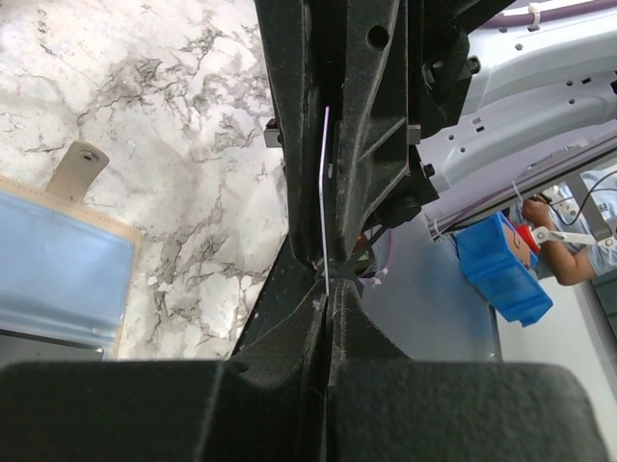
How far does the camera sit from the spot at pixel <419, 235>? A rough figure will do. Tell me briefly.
Roughly 77 cm from the viewpoint.
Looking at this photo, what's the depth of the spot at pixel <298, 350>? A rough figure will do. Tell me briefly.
The spot at pixel <298, 350> sits about 8 cm away.
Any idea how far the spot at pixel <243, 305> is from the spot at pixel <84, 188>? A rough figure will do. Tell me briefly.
Around 15 cm.
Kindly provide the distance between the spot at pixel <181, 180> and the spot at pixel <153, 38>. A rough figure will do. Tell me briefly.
About 16 cm apart.
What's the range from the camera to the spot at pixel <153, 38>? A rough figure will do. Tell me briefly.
Estimated at 43 cm.
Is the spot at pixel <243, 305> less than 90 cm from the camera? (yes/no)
Yes.
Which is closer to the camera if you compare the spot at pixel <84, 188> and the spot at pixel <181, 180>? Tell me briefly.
Pretty sure it's the spot at pixel <84, 188>.
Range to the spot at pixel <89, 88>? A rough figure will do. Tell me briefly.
It's roughly 34 cm from the lens.
